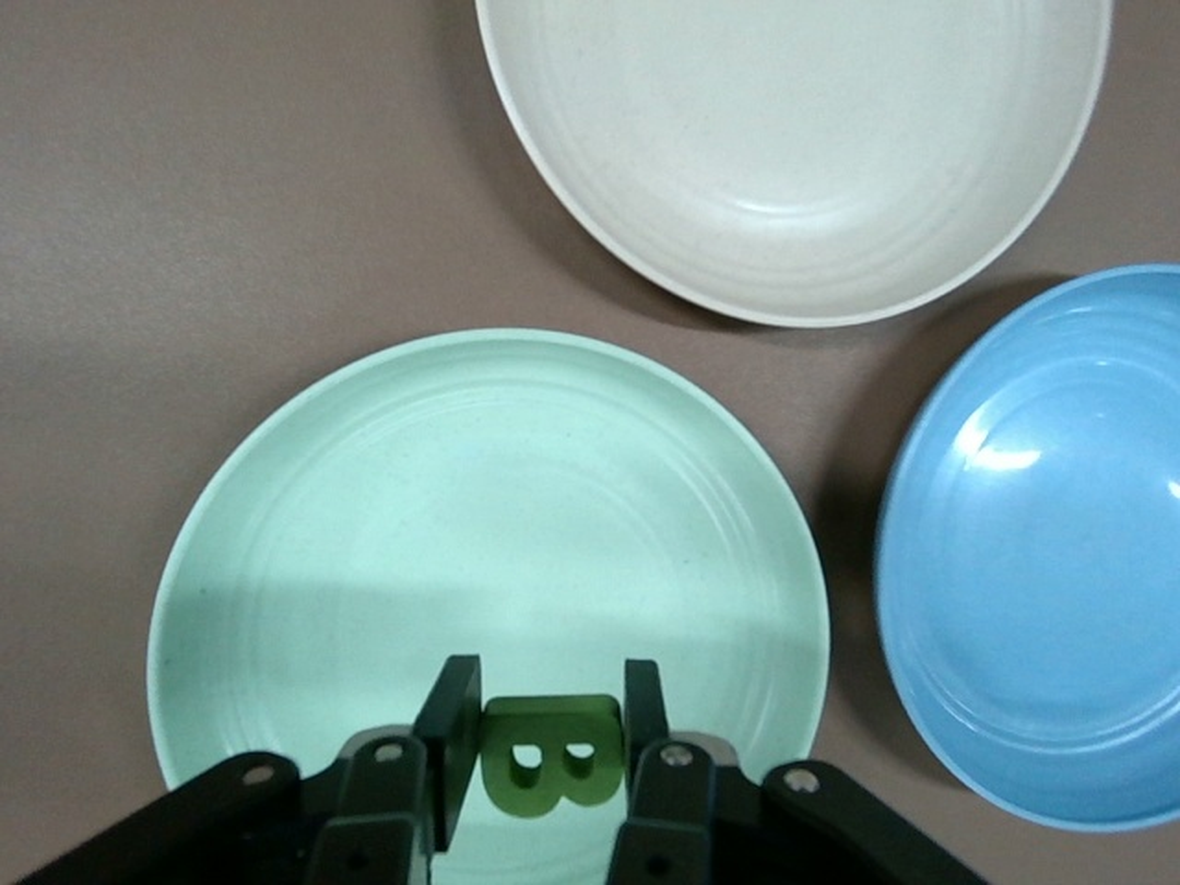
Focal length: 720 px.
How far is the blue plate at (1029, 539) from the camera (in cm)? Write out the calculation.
Physical size ~ 17.4 cm
Edges: (1028, 303), (1028, 817)
Apparent size = 817 - 303 = 514 px
Depth = focal length * physical size / apparent size = 720 * 17.4 / 514 = 24.4 cm
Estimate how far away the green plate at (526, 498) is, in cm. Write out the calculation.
Physical size ~ 18.3 cm
Edges: (170, 559), (815, 551)
Apparent size = sqrt((815 - 170)**2 + (559 - 551)**2) = 645 px
Depth = focal length * physical size / apparent size = 720 * 18.3 / 645 = 20.4 cm
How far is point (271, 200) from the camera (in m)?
0.211
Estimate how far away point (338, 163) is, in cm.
21.3
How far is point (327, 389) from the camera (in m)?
0.192
